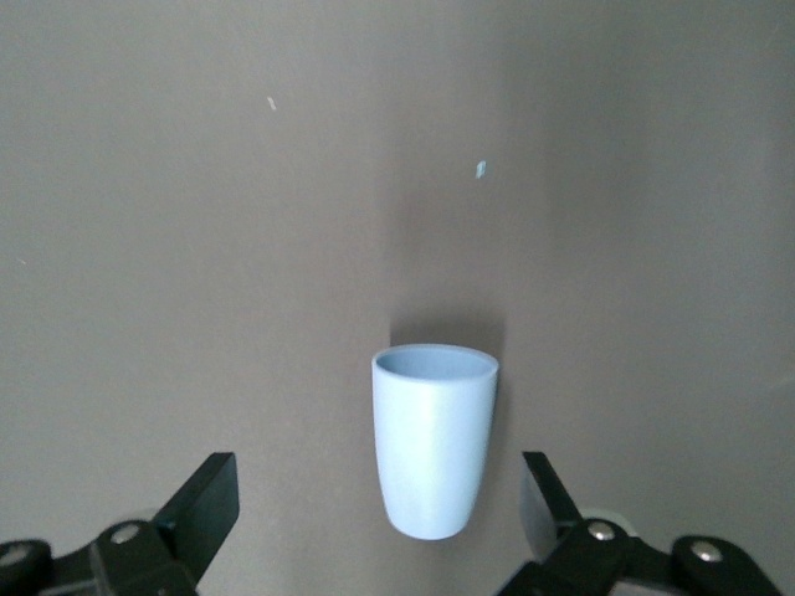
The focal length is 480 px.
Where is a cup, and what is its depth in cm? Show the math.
Location: (434, 440)
Opposite edges: (435, 344), (435, 539)
Span in pixels = 539 - 344 = 195 px
Real span ≈ 11.5 cm
Distance = focal length * real span / span in pixels = 480 * 11.5 / 195 = 28.3 cm
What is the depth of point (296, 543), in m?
0.34
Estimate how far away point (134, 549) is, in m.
0.10
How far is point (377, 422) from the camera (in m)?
0.28
